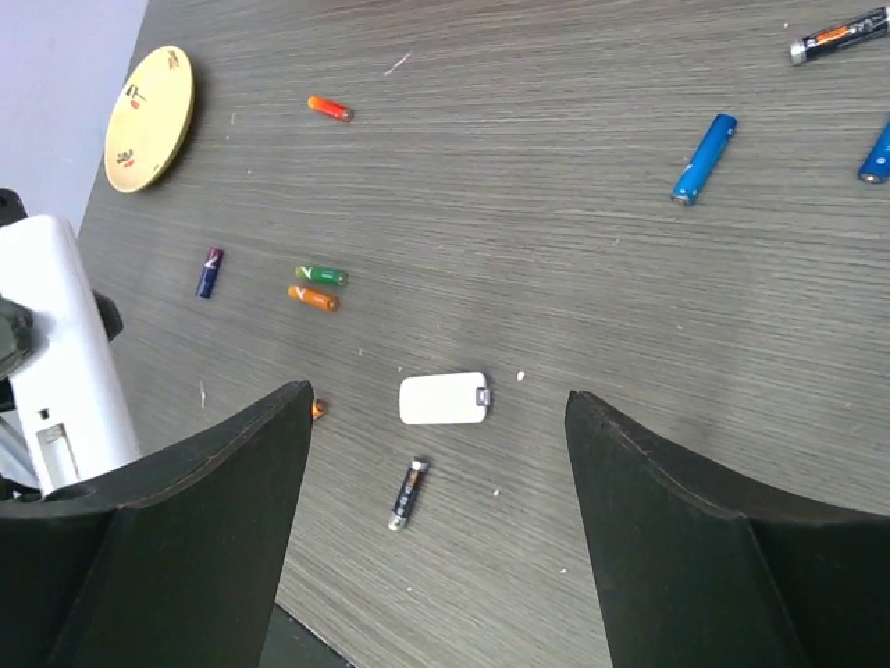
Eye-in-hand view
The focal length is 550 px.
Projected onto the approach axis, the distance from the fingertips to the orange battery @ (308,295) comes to 17.5 centimeters.
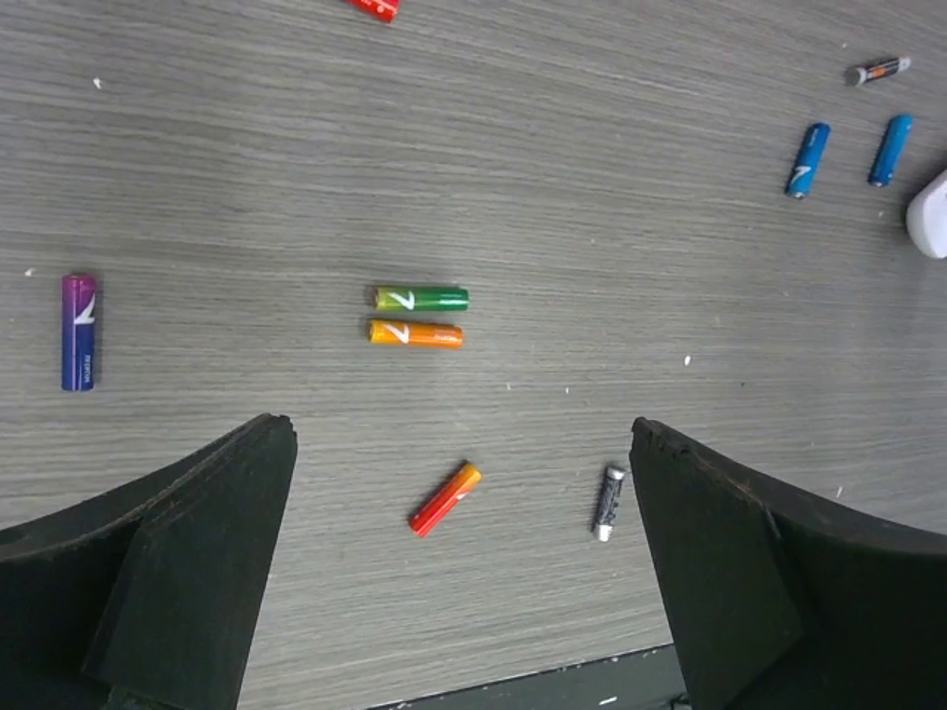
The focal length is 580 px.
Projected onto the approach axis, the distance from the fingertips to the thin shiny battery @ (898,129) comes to 24.8 centimeters.
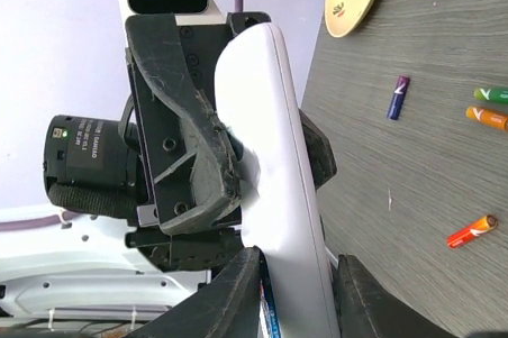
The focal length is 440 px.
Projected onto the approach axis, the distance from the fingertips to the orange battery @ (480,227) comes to 10.3 centimeters.
